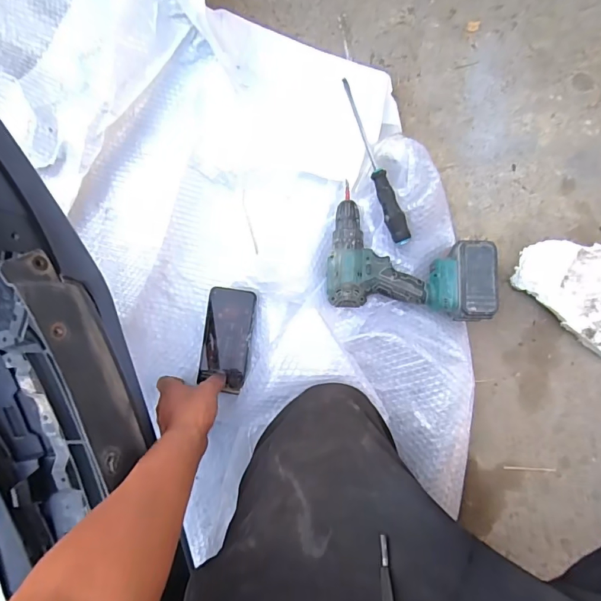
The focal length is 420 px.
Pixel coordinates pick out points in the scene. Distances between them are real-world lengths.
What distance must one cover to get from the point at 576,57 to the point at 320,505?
795mm

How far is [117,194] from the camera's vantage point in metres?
0.720

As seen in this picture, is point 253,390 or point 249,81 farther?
point 249,81

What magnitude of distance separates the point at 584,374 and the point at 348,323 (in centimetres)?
36.6

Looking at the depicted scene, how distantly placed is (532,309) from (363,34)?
0.535 metres

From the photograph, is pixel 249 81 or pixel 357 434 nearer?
pixel 357 434

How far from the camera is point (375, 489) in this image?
1.472 ft

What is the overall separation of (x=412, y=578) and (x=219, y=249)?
509 millimetres

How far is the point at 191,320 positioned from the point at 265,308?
0.127 metres

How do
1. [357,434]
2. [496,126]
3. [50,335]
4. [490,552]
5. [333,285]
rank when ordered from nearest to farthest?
[490,552], [50,335], [357,434], [333,285], [496,126]

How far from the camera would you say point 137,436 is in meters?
0.495

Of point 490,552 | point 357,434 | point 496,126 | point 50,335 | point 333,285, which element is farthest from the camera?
point 496,126

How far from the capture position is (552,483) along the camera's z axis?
0.634m

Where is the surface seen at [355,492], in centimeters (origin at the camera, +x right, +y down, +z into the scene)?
(5.8, 20.5, 45.2)

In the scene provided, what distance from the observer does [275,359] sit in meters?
0.616

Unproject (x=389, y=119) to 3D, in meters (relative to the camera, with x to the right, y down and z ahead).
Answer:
(0.137, -0.278, 0.653)

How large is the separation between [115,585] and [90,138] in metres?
0.631

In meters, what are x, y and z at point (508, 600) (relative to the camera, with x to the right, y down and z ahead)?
(0.171, 0.246, 0.349)

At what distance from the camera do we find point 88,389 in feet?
1.484

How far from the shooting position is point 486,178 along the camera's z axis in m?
0.692

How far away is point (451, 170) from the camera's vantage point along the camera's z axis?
697mm

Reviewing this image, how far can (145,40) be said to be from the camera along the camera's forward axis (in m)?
0.693

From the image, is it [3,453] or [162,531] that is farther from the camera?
[3,453]
